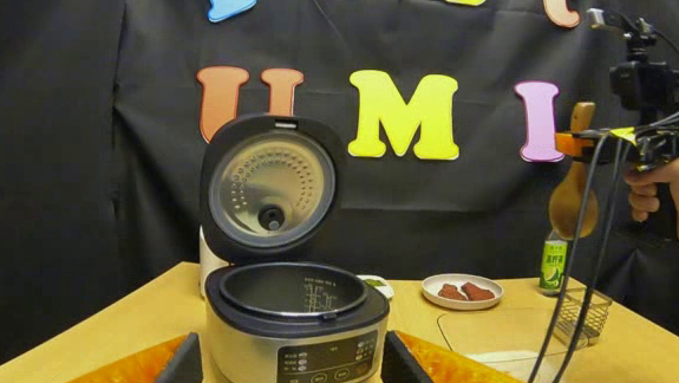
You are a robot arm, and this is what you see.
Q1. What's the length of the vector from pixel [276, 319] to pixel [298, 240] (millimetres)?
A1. 196 mm

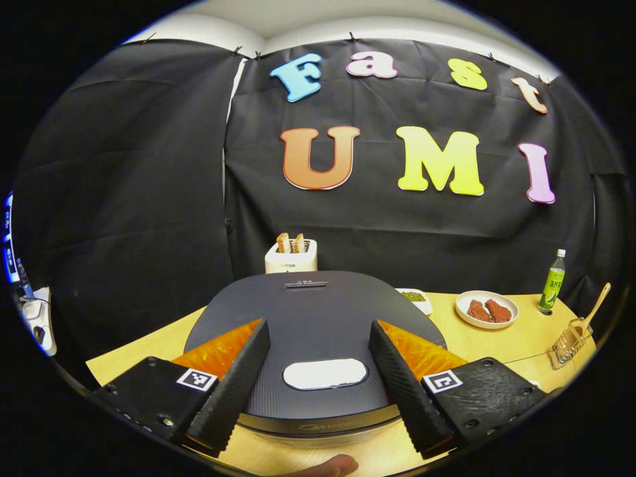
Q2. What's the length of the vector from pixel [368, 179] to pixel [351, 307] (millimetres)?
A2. 661 mm

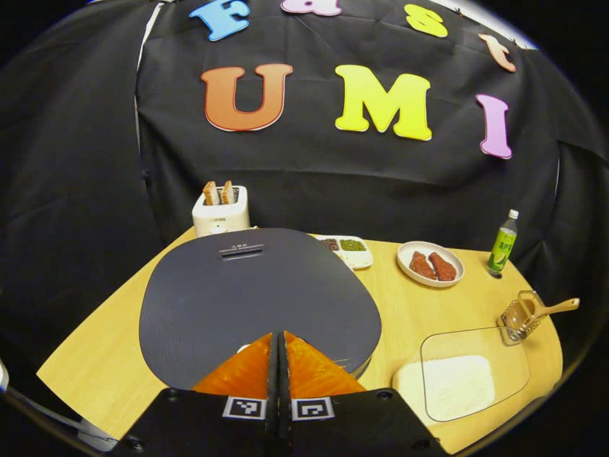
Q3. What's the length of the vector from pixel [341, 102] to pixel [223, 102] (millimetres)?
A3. 400 mm

